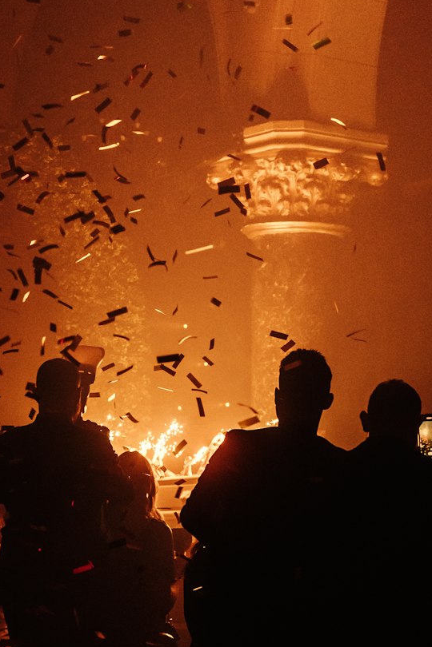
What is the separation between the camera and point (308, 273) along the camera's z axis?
8306 mm

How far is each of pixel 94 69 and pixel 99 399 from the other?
3.45 meters

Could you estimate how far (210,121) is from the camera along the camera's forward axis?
36.9 feet

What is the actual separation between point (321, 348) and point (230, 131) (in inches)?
62.6

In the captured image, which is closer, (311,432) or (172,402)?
(311,432)

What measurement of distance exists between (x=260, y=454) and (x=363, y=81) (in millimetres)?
5348

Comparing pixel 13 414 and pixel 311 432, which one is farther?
pixel 13 414

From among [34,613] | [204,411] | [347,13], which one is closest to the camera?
[34,613]

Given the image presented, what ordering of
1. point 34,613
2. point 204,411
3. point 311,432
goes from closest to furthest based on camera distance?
point 311,432 → point 34,613 → point 204,411

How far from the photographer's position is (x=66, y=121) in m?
11.4

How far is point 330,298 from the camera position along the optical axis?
27.6 feet

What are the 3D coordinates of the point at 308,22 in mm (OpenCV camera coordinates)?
(582, -1894, 7978)

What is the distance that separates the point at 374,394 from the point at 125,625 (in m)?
1.50

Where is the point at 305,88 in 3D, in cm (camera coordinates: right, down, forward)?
(56, -148, 795)

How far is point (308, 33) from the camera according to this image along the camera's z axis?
7.96 metres

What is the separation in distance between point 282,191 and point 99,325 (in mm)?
2030

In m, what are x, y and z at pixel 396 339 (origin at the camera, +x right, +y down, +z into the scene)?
(1.49, 0.14, 10.29)

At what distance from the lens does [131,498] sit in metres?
4.05

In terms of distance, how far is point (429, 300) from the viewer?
34.1ft

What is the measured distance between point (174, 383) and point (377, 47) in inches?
134

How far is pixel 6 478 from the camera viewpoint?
155 inches

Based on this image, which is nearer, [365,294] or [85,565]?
[85,565]

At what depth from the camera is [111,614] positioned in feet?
14.2
